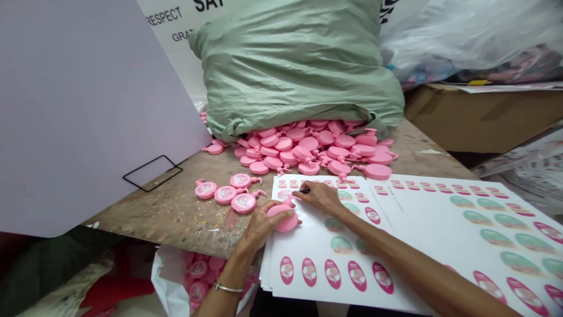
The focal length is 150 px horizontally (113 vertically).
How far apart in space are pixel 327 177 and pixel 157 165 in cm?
59.0

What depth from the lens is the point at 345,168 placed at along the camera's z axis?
475mm

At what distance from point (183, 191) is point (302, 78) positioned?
0.62 m

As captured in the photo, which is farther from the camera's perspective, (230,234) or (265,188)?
(265,188)

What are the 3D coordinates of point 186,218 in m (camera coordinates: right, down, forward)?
(-0.255, 0.214, 0.358)

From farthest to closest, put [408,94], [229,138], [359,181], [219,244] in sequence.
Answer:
[408,94] → [229,138] → [359,181] → [219,244]

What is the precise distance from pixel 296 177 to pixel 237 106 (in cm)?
39.8

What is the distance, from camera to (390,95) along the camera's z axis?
1.715 feet

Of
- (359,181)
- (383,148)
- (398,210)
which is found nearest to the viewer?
(398,210)

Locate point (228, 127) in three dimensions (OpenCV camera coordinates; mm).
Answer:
(-183, -140, 486)

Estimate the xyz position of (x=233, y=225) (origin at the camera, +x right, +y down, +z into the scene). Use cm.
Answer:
(-11.9, 22.2, 34.3)

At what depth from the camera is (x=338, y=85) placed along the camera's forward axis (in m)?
0.51

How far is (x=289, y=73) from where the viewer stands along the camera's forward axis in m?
0.50

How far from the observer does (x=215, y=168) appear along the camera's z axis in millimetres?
529

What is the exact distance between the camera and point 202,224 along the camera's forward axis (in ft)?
1.13

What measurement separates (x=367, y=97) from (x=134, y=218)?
856mm

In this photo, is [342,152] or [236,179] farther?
[342,152]

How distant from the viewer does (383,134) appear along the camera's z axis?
1.831 ft

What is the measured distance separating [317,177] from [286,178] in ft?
0.31

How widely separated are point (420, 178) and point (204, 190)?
0.62m

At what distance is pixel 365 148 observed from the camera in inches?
20.27

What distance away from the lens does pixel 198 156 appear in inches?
23.26

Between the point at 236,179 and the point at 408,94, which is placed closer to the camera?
the point at 236,179
